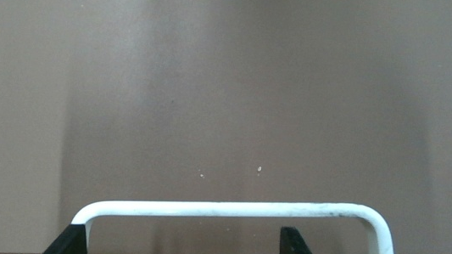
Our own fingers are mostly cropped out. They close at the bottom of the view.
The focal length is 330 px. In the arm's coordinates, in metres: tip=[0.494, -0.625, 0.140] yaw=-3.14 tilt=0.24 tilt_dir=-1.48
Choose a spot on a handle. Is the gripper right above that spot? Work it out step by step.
Handle: at (100, 209)
Going straight down, the gripper lands at: (197, 208)
Error right in the picture ≈ -0.055 m
Error up in the picture ≈ 0.013 m
Picture right, in the arm's axes = (cos(yaw), sin(yaw)) = (cos(-3.14), sin(-3.14)) = (-1.000, -0.002)
Picture up, in the arm's axes = (-sin(yaw), cos(yaw)) = (0.002, -1.000)
Move = error right × picture right + error up × picture up = -0.055 × (-1.000, -0.002) + 0.013 × (0.002, -1.000) = (0.055, -0.013) m
Goal = tip + move = (0.494, -0.625) + (0.055, -0.013) = (0.549, -0.638) m
Length of the move = √(0.055² + (-0.013)²) = 0.057 m
Lined up (within 0.02 m)? 0.057 ≥ 0.02, so no
